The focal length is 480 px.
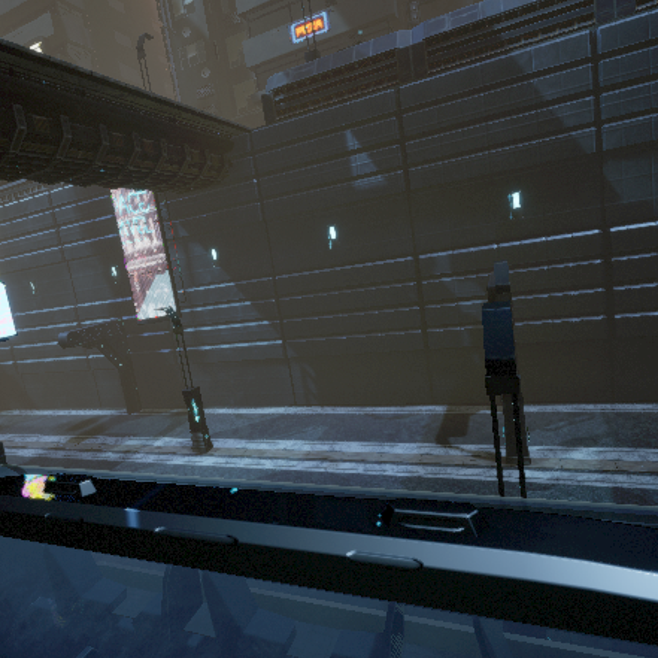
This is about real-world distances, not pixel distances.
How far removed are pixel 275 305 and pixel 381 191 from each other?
6.41 m

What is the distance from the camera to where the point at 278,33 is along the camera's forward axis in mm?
27678

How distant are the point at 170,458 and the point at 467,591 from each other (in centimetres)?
1685

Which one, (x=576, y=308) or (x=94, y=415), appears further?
(x=94, y=415)

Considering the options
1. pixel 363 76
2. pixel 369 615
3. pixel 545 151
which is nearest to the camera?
pixel 369 615

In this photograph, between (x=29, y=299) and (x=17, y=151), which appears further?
(x=29, y=299)

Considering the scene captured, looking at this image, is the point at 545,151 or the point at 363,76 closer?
the point at 545,151

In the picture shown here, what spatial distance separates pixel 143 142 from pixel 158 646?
47.1 feet

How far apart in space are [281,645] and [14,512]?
2.39 metres

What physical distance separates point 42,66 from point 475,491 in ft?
49.3

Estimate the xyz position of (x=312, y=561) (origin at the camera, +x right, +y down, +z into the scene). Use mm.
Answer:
(-101, 1276, 2608)

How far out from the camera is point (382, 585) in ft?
8.11

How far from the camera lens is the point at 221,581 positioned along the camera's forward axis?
4.00 m

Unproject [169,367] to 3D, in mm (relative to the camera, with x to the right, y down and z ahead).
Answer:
(-8156, 1973, 23478)

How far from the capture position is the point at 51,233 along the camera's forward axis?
944 inches

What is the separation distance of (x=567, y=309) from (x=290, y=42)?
21643 mm

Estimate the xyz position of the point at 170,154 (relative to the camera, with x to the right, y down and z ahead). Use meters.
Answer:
(-5.48, -5.99, 15.99)

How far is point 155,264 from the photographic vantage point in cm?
2247

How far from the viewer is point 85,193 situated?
74.5 feet

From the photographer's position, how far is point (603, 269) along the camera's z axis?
54.3 feet

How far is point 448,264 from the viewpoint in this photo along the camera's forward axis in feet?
59.1

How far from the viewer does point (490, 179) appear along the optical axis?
56.4 ft

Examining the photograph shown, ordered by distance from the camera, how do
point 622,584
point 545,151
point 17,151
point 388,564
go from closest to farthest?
point 622,584
point 388,564
point 17,151
point 545,151
